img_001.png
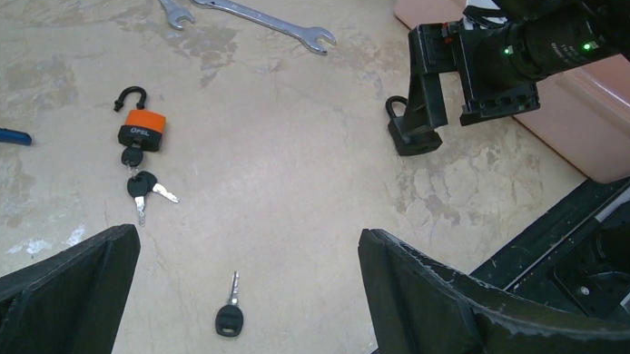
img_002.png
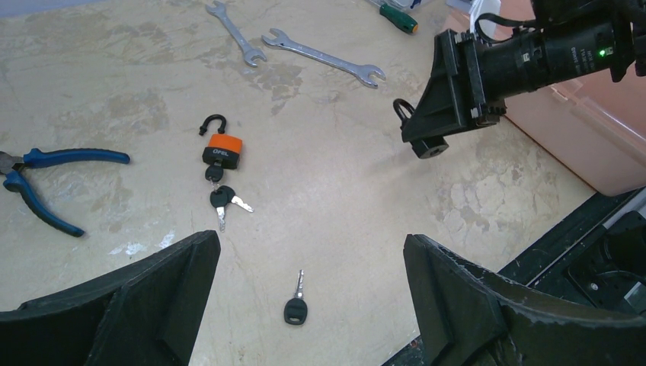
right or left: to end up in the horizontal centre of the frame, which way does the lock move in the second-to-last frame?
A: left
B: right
B: right

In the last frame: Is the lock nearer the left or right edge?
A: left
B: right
A: left

